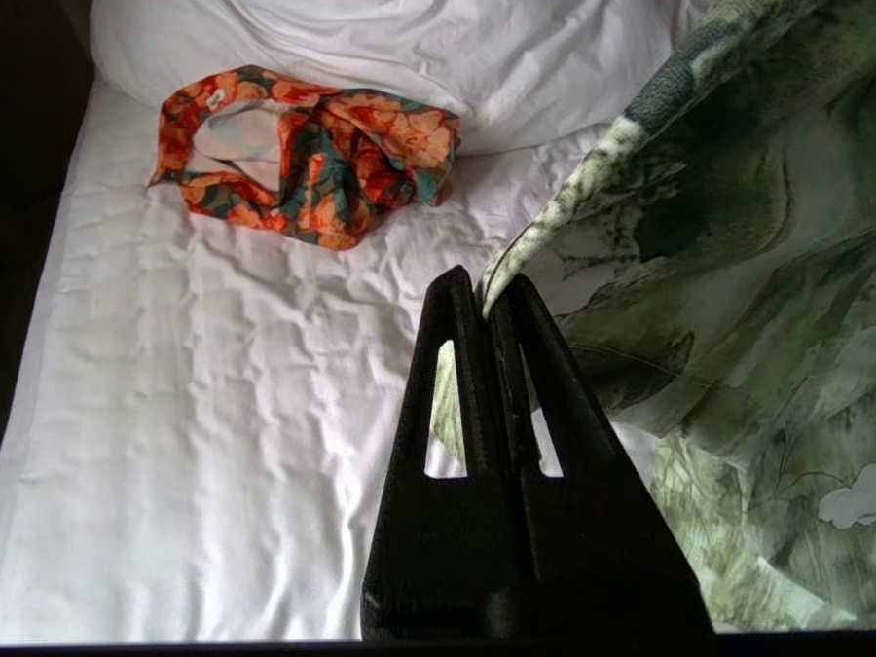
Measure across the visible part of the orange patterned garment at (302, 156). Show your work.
Physical span: about 20.8 cm
Edges: (285, 233), (319, 85)
Apparent span = sqrt((319 - 285)^2 + (233 - 85)^2) = 152 px
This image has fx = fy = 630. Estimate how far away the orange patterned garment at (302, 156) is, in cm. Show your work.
Depth = focal length * physical span / apparent span = 630 * 20.8 / 152 = 86.2 cm
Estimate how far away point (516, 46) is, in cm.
81.9
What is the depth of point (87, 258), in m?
0.84
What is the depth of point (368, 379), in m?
0.67
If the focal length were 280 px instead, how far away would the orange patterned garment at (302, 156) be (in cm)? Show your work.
Depth = focal length * physical span / apparent span = 280 * 20.8 / 152 = 38.3 cm
